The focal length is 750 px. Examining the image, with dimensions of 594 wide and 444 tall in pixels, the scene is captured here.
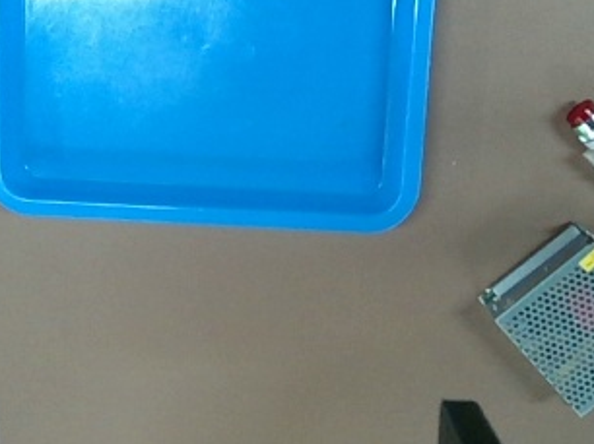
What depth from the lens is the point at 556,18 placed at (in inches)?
22.54

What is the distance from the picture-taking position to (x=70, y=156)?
59.0 cm

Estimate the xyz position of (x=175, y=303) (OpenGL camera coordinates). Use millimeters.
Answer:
(-100, -66, -623)

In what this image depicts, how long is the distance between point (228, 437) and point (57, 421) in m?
0.146

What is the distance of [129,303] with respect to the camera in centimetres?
62.2

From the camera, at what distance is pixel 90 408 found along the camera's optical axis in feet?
2.114

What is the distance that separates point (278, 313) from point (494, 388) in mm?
192

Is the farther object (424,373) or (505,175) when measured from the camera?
(424,373)

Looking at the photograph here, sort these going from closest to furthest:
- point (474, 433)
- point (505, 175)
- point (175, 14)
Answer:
point (474, 433)
point (175, 14)
point (505, 175)

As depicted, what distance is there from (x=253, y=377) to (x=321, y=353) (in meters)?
0.060

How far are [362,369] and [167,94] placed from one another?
27.7 centimetres

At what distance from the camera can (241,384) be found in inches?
25.28

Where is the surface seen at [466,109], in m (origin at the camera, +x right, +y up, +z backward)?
(0.132, 0.089, -0.589)

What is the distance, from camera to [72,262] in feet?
2.007

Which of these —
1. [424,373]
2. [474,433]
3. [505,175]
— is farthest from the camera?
[424,373]

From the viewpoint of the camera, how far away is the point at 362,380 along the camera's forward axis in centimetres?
64.4

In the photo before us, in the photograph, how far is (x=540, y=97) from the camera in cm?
58.8

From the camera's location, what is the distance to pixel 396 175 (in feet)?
1.883

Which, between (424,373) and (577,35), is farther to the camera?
(424,373)

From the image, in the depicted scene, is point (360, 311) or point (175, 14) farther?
point (360, 311)

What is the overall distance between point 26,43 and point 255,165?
0.664ft

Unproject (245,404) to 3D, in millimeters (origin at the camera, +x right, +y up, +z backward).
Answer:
(-44, -152, -647)

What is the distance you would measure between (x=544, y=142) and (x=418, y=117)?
0.113 m
